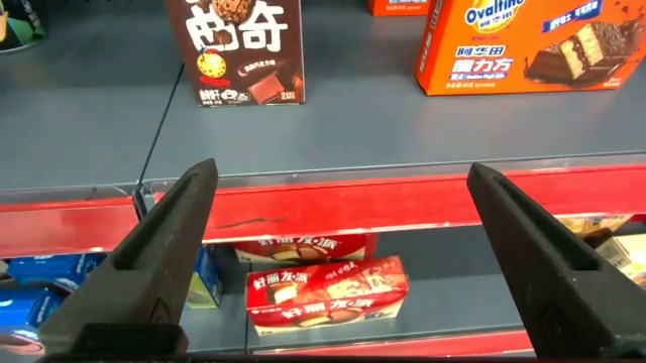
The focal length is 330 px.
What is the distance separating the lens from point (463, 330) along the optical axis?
21.48 inches

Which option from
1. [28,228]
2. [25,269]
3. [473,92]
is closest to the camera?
[28,228]

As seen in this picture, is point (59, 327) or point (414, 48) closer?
point (59, 327)

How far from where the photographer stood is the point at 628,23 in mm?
249

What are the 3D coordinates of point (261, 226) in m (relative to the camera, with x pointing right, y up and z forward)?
(-0.041, -0.034, 0.232)

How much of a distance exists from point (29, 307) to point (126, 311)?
539mm

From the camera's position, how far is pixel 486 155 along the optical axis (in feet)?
0.777

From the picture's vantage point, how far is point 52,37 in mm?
359

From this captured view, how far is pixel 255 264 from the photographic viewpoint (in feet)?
2.006

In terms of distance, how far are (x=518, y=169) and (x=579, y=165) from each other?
0.043 m

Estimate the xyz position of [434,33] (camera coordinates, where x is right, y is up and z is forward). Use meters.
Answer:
(0.089, 0.113, 0.261)

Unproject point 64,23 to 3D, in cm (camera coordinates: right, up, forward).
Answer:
(-29.5, 17.6, 38.1)

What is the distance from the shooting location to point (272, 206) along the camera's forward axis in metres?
0.226

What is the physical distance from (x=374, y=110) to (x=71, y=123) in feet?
0.824

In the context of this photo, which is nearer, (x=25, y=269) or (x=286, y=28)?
(x=286, y=28)

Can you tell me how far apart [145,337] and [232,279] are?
1.862 ft

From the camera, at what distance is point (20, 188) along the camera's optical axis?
0.222 m

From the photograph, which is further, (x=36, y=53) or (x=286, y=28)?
(x=36, y=53)

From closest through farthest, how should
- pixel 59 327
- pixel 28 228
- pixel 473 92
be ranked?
pixel 59 327 < pixel 28 228 < pixel 473 92

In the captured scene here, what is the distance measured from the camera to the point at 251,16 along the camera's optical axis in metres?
0.244

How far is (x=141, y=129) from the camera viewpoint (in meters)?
0.267

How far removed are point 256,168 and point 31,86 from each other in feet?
0.802

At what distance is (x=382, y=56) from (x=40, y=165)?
1.000ft
